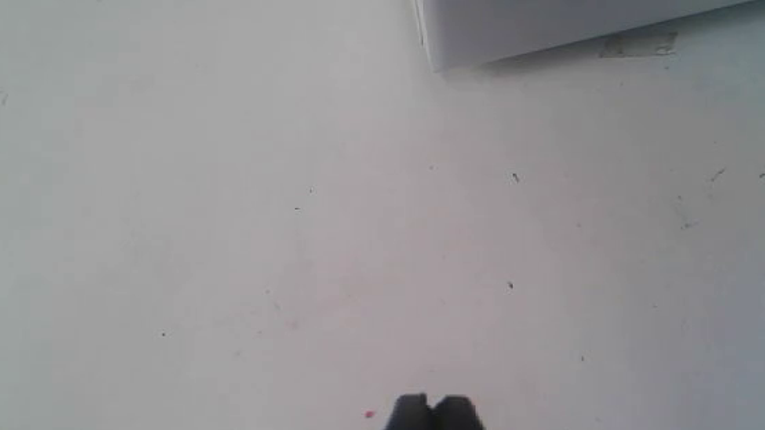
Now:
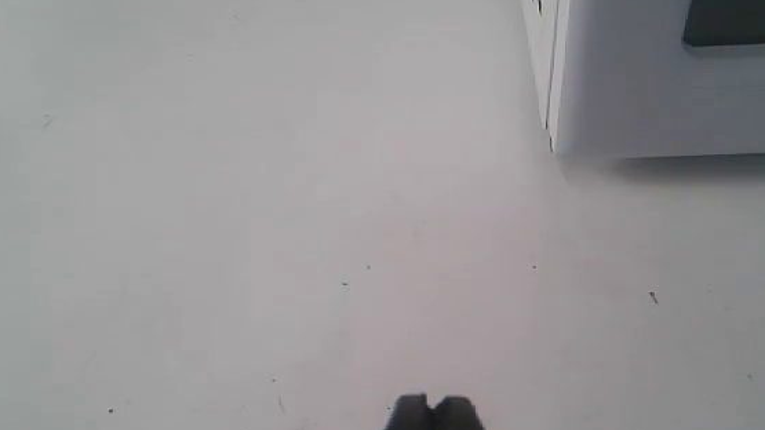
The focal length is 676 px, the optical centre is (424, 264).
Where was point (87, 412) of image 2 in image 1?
[148, 336]
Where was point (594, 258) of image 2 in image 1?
[472, 152]
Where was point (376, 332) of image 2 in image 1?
[328, 241]
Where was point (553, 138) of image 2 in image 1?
[428, 61]
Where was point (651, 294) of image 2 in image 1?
[514, 175]
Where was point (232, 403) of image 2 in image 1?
[243, 311]
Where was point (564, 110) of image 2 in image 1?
[432, 44]
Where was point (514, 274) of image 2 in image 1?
[417, 176]
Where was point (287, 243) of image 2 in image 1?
[244, 179]
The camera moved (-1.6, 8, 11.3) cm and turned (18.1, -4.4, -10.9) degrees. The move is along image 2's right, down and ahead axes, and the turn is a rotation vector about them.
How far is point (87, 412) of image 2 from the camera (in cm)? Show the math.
Match in image 1: (148, 336)
Lens distortion: small
Without the rotation = (148, 336) rotated by (-18.1, 4.4, 10.9) degrees = (159, 507)
Shift in y = 507 - 412 = 95 px
Pixels from centre = 507 - 264 = 243 px
Depth = (focal length * move down - pixels from centre * move ahead) / shift = (676 * 8 - 243 * 11.3) / 95 = (5408 - 2745.9) / 95 = 2662.1 / 95 = 28.0 cm
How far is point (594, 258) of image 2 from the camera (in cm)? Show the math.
Match in image 1: (472, 152)
Lens distortion: small
Without the rotation = (472, 152) rotated by (-18.1, 4.4, 10.9) degrees = (525, 382)
Shift in y = 382 - 258 = 124 px
Pixels from centre = 382 - 264 = 118 px
Depth = (focal length * move down - pixels from centre * move ahead) / shift = (676 * 8 - 118 * 11.3) / 124 = (5408 - 1333.4) / 124 = 4074.6 / 124 = 32.9 cm
